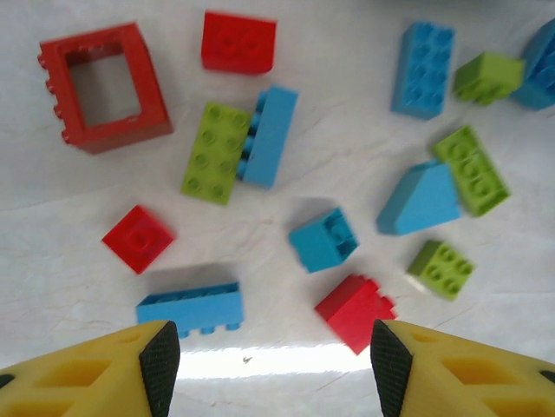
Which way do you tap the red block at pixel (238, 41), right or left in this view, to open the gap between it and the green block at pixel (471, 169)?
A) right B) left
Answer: B
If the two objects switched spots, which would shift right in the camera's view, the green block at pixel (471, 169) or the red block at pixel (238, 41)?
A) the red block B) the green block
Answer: A
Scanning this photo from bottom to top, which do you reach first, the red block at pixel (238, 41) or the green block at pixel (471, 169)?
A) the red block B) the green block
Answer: B
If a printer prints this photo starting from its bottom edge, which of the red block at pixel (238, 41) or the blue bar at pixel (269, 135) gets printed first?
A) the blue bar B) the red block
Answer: A
